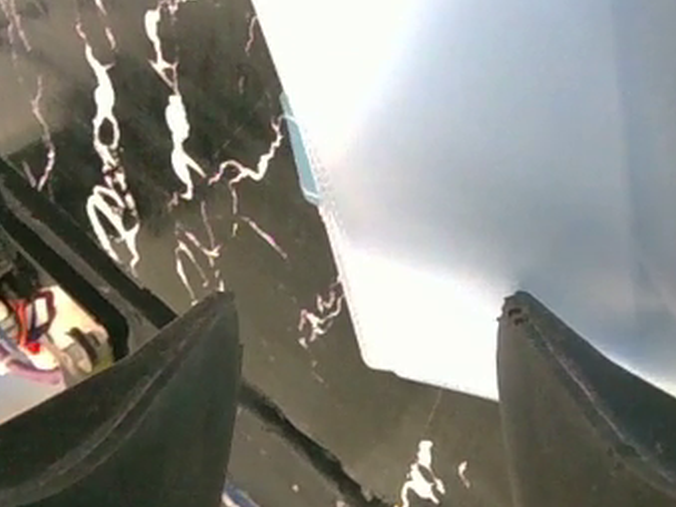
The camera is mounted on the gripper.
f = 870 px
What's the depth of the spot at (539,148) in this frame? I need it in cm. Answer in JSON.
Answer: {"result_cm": 13.4}
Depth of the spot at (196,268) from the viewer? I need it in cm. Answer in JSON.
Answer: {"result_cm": 26.6}
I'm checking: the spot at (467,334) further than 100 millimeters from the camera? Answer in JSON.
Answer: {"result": true}
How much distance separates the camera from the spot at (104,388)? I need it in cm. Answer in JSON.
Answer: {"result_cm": 10.0}
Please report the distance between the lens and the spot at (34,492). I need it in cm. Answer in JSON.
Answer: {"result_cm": 6.6}
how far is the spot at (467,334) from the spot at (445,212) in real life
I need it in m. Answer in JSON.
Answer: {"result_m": 0.029}
